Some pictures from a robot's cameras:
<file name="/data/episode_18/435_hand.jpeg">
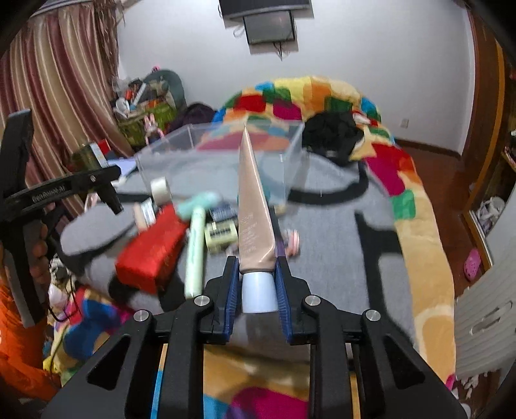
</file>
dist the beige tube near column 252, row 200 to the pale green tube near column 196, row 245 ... 8.9 cm
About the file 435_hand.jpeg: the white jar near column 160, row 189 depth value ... 27.3 cm
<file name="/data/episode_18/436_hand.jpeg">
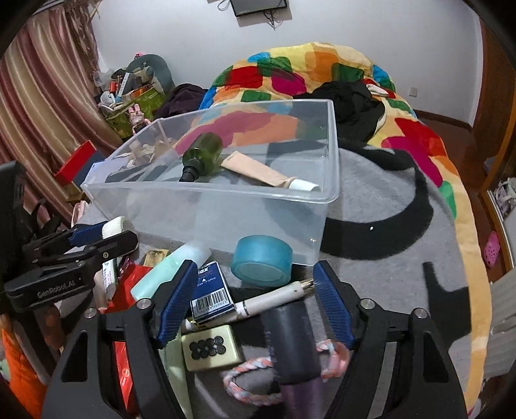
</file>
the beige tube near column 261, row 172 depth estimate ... 21.0 cm
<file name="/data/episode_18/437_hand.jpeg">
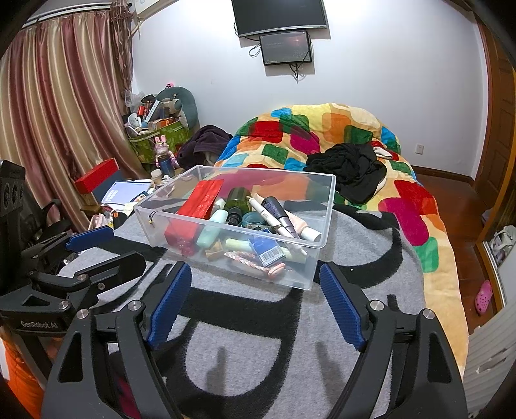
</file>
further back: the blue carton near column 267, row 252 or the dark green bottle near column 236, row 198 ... the dark green bottle
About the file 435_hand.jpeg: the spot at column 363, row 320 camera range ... 6.2 cm
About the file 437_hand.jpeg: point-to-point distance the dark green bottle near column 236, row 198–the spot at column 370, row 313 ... 27.0 cm
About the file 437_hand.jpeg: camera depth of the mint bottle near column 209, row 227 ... 20.2 cm
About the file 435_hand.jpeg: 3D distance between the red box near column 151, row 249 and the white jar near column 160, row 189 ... 12.0 cm
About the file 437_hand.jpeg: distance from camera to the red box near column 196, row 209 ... 29.5 cm
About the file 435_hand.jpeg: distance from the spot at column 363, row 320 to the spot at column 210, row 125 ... 40.9 cm
